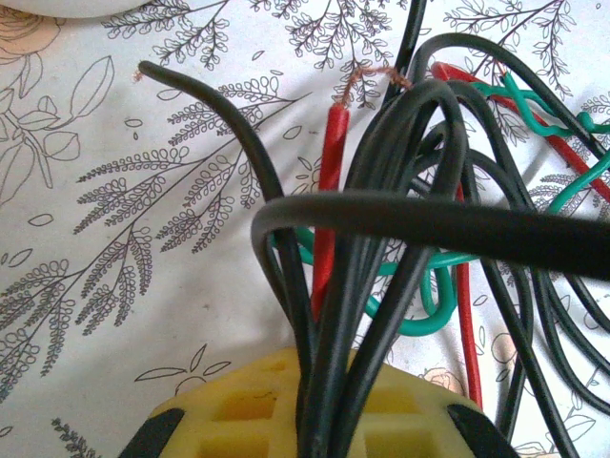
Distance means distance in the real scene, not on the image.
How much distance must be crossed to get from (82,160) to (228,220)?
0.137ft

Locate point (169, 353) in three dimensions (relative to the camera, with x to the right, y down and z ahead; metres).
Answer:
(-0.035, 0.031, 0.092)

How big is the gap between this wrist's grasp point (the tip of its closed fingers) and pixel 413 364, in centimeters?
2.8

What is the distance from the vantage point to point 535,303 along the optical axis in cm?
11.1

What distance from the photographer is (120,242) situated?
9.6cm

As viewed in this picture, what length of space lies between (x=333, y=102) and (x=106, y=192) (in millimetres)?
70

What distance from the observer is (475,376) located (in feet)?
0.333

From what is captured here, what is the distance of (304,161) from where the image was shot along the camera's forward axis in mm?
109

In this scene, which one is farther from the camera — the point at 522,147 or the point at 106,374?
the point at 522,147

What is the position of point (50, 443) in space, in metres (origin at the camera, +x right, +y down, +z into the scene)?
(-0.059, 0.049, 0.084)

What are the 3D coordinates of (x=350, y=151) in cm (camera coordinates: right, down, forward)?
(1.3, -2.3, 11.1)

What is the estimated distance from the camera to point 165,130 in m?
0.104

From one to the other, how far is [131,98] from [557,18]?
0.153 metres

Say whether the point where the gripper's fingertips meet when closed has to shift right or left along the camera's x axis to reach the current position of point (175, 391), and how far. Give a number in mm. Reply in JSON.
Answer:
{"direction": "left", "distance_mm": 34}

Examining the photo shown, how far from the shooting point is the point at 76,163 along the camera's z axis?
3.85 inches

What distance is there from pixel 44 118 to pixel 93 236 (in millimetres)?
36

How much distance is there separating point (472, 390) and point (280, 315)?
0.057 metres

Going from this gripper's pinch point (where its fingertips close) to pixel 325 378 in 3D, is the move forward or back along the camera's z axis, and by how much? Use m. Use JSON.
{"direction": "back", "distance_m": 0.043}

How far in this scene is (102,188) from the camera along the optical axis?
9.8cm

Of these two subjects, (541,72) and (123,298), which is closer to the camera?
(123,298)

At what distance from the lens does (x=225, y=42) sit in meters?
0.113

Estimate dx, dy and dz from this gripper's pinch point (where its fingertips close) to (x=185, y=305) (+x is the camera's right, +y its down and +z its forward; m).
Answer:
(-0.033, -0.015, 0.001)

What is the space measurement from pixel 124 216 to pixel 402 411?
81 millimetres

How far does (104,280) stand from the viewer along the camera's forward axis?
9.3cm

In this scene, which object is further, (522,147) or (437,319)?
(522,147)

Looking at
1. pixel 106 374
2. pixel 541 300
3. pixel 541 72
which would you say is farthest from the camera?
pixel 541 72

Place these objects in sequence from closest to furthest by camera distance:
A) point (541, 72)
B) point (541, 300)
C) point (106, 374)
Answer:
point (106, 374) → point (541, 300) → point (541, 72)
